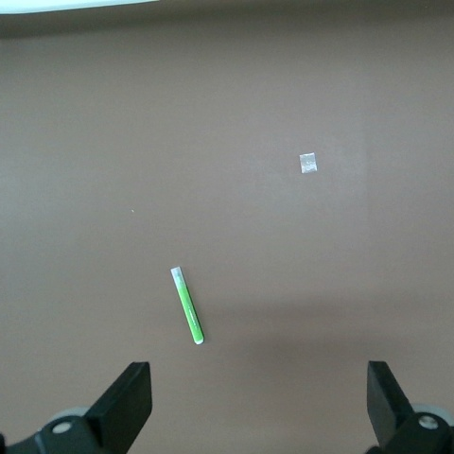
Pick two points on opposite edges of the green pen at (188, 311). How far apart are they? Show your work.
Physical span ≈ 13.3 cm
Opposite edges: (174, 268), (200, 344)
Apparent span = √((200 - 174)² + (344 - 268)²) = 80 px
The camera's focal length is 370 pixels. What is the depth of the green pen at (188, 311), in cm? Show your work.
Distance = focal length × physical span / apparent span = 370 × 13.3 / 80 = 61.5 cm
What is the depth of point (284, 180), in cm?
59.0
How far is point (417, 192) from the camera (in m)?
0.574
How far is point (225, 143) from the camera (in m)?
0.596
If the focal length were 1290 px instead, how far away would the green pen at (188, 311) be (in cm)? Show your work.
Distance = focal length × physical span / apparent span = 1290 × 13.3 / 80 = 214.5 cm
